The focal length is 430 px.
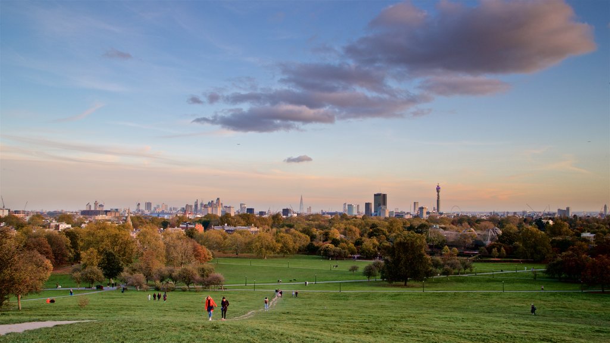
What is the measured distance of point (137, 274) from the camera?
64.6 m

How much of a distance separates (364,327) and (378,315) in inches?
292

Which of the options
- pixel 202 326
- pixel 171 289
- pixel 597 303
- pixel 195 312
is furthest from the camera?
pixel 171 289

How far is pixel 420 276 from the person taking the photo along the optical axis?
67.7 m

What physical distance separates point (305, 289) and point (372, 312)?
2502 centimetres

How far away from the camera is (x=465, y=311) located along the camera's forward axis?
144ft

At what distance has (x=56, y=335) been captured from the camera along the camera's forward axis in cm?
2227

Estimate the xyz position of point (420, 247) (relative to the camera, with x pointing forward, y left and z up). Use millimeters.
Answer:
(70188, -18973, -12502)

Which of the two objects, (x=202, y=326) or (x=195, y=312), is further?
(x=195, y=312)

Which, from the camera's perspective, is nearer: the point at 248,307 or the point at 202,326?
the point at 202,326

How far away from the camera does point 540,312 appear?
4322 centimetres

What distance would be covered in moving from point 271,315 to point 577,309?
32583mm

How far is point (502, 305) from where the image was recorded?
4803 cm

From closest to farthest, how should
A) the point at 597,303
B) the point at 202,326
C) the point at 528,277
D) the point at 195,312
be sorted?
the point at 202,326 < the point at 195,312 < the point at 597,303 < the point at 528,277

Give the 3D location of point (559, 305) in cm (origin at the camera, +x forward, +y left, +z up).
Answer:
(4725, -2822, -1488)

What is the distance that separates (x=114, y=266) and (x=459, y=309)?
186ft

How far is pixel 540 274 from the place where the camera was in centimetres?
7781

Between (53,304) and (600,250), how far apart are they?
3377 inches

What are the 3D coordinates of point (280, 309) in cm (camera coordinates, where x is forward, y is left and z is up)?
(4359, 253, -1410)

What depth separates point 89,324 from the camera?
2562 centimetres

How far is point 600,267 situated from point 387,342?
157 ft

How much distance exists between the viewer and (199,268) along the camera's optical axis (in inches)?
2586

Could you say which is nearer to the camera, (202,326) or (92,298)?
(202,326)
